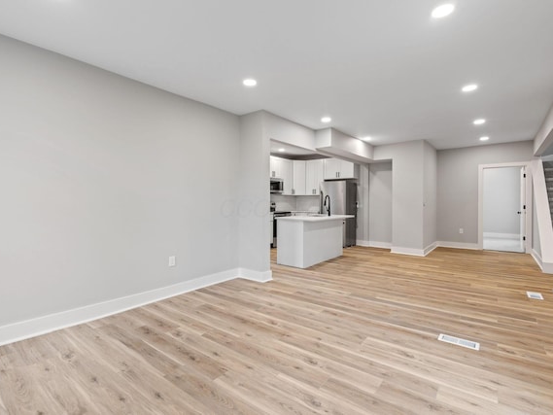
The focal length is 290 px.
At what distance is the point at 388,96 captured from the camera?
12.6 ft

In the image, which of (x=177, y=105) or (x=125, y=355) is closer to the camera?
(x=125, y=355)

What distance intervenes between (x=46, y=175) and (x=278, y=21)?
2.48 metres

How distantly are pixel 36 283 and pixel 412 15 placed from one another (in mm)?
3881

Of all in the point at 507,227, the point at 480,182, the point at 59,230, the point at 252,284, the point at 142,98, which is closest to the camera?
the point at 59,230

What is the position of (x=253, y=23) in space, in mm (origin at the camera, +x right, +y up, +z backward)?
(-185, 1469, -2294)

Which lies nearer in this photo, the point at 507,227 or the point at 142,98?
the point at 142,98

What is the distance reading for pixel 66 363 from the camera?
215cm

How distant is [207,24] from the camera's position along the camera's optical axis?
7.60ft

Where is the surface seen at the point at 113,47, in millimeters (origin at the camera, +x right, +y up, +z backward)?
(-1496, 1471, -2653)

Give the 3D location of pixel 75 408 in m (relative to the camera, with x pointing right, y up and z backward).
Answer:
(-1.16, -1.16, -1.67)

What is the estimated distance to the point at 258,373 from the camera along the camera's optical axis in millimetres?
1993

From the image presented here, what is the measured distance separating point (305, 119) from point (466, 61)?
2403mm

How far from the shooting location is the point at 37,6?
2120 mm

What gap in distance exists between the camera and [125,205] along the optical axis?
3.24 meters

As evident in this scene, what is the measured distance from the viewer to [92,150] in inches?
117

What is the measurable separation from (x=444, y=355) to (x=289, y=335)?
124cm

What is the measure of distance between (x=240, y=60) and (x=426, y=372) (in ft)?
10.2

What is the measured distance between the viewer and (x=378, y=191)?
7.68 metres

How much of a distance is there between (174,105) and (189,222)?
5.05ft

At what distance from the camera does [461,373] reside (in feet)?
6.43

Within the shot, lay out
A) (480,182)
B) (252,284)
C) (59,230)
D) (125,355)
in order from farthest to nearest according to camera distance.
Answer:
(480,182), (252,284), (59,230), (125,355)

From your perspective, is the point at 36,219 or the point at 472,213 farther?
the point at 472,213
